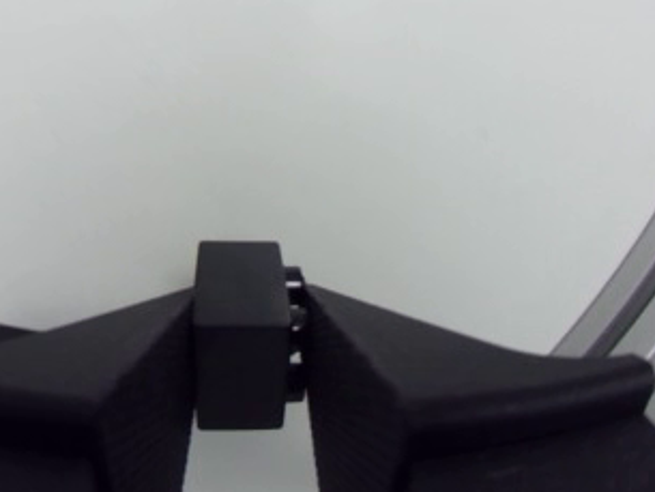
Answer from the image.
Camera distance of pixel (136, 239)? about 14.2 centimeters
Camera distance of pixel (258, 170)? about 13.7 centimeters
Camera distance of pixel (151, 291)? about 15.0 centimeters
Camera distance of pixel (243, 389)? about 9.7 centimeters
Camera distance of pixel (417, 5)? about 12.2 centimeters
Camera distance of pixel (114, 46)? about 11.7 centimeters
